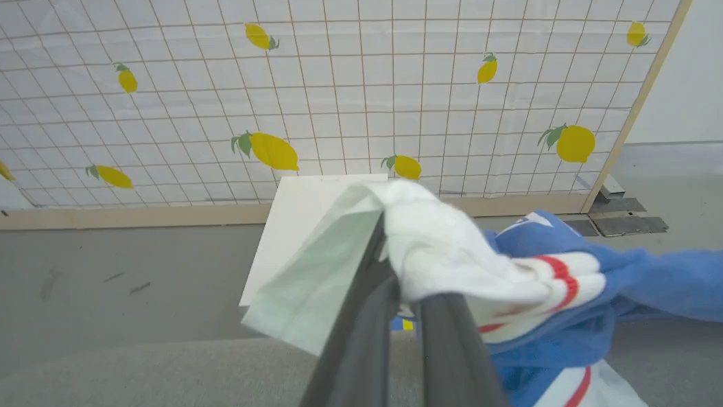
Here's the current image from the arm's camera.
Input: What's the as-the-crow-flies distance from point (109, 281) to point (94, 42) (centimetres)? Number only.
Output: 48.4
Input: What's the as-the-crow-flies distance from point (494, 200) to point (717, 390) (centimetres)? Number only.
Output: 58.0
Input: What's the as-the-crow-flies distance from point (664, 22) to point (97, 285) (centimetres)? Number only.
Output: 116.9
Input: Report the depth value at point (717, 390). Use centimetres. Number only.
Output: 17.3
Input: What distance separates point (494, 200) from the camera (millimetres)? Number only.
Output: 733
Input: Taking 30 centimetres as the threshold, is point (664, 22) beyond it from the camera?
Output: yes
